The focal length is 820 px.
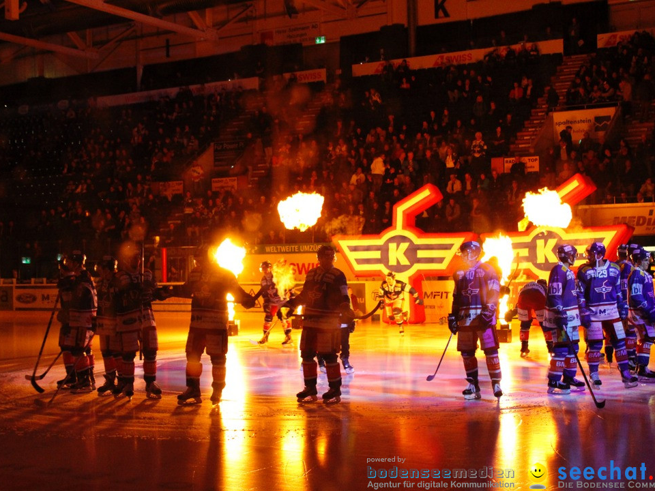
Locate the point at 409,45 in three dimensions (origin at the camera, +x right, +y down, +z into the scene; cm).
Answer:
(339, -826, 3376)

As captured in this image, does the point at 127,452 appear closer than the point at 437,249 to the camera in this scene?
Yes

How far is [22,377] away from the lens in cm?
1353

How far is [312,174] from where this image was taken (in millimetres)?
28152

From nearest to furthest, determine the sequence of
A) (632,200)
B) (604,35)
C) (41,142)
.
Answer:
(632,200), (604,35), (41,142)

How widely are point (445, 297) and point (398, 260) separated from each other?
2.11 meters

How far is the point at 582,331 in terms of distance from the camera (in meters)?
21.5

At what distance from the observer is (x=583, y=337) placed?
20.2 m

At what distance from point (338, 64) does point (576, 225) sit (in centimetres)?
1653

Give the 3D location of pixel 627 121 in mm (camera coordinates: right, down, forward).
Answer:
(9457, -3906, 25909)

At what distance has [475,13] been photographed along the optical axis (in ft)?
109

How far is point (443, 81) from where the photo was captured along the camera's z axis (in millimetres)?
30130

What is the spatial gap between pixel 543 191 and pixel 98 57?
1047 inches

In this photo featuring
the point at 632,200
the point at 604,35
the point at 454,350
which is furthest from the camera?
the point at 604,35

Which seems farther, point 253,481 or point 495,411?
point 495,411

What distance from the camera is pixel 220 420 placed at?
9392 mm

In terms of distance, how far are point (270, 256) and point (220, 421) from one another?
60.5 feet

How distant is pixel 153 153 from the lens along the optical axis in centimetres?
3516

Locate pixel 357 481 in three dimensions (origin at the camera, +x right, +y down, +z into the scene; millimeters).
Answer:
(246, 1909, 6628)

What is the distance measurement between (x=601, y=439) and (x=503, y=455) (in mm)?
1302

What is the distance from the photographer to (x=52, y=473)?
698cm

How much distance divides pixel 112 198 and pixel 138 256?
22.6 meters

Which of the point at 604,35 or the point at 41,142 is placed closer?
the point at 604,35
